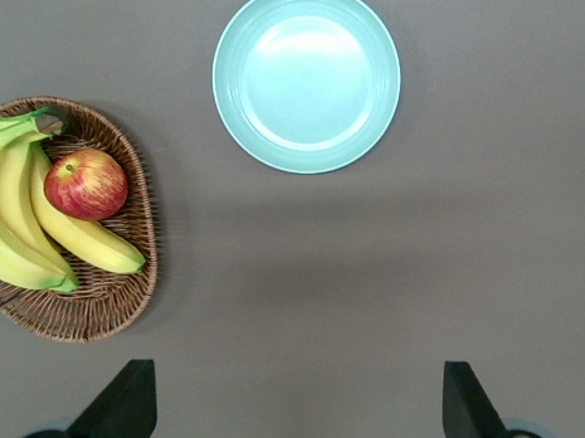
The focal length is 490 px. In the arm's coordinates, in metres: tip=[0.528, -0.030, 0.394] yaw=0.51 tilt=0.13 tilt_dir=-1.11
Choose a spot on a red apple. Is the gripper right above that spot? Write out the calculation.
Red apple: pixel (86, 181)
Going straight down, the gripper lands at: (324, 168)
Error right in the picture ≈ -0.235 m
Error up in the picture ≈ 0.001 m
Picture right, in the arm's axes = (cos(yaw), sin(yaw)) = (cos(0.51), sin(0.51)) = (0.873, 0.488)
Picture up, in the arm's axes = (-sin(yaw), cos(yaw)) = (-0.488, 0.873)
Move = error right × picture right + error up × picture up = -0.235 × (0.873, 0.488) + 0.001 × (-0.488, 0.873) = (-0.206, -0.114) m
Target = tip + move = (0.528, -0.030) + (-0.206, -0.114) = (0.322, -0.144) m
Distance to move = √((-0.206)² + (-0.114)²) = 0.235 m
Lined up (within 0.02 m)? 0.235 ≥ 0.02, so no
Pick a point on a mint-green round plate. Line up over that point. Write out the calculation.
Mint-green round plate: pixel (307, 73)
Going straight down, the gripper lands at: (324, 168)
Error right in the picture ≈ -0.016 m
Error up in the picture ≈ 0.102 m
Picture right, in the arm's axes = (cos(yaw), sin(yaw)) = (cos(0.51), sin(0.51)) = (0.873, 0.488)
Picture up, in the arm's axes = (-sin(yaw), cos(yaw)) = (-0.488, 0.873)
Move = error right × picture right + error up × picture up = -0.016 × (0.873, 0.488) + 0.102 × (-0.488, 0.873) = (-0.064, 0.081) m
Target = tip + move = (0.528, -0.030) + (-0.064, 0.081) = (0.464, 0.051) m
Distance to move = √((-0.064)² + 0.081²) = 0.103 m
Lined up already (within 0.02 m)? 0.103 ≥ 0.02, so no
